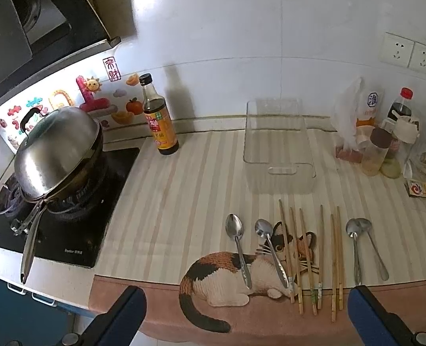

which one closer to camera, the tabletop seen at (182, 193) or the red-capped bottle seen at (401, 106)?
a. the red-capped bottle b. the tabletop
a
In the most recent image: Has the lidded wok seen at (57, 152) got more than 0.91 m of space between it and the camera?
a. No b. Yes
a
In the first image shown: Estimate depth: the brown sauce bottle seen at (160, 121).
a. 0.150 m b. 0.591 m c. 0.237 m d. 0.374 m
b
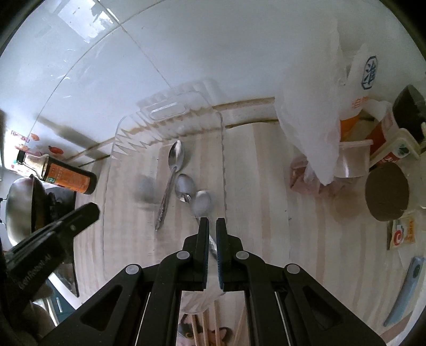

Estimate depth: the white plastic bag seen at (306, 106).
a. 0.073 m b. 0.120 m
b
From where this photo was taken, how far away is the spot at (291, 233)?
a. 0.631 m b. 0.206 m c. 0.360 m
b
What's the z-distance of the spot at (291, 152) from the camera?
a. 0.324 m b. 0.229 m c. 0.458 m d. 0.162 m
b
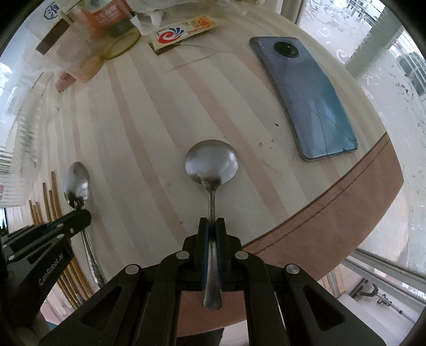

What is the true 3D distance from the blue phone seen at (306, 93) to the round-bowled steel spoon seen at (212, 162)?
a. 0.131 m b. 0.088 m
a
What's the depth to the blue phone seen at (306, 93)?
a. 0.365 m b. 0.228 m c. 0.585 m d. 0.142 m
d
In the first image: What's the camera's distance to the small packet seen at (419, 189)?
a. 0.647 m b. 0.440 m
b
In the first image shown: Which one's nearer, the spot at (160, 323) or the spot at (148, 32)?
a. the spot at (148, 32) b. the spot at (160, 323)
b
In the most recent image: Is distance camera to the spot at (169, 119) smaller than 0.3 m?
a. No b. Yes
b
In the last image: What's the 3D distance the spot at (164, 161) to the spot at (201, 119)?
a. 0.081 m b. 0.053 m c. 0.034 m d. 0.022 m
b
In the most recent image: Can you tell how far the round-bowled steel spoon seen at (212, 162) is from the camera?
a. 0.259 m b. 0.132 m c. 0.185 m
b
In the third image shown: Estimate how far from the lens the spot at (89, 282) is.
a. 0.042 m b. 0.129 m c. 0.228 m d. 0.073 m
b
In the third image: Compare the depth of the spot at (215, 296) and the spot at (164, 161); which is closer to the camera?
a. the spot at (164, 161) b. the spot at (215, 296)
b
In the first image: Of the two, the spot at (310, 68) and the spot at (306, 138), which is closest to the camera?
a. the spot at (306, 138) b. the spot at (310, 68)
b
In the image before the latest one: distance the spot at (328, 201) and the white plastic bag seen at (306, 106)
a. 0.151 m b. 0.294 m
a
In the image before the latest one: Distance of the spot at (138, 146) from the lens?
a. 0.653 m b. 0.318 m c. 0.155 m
b
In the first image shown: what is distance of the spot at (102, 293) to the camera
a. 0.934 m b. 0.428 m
b
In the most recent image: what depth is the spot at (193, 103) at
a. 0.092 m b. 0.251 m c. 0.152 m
c
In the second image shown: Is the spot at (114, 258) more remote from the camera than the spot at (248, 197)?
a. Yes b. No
a
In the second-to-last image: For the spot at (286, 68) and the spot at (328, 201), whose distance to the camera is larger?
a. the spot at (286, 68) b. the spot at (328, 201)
b
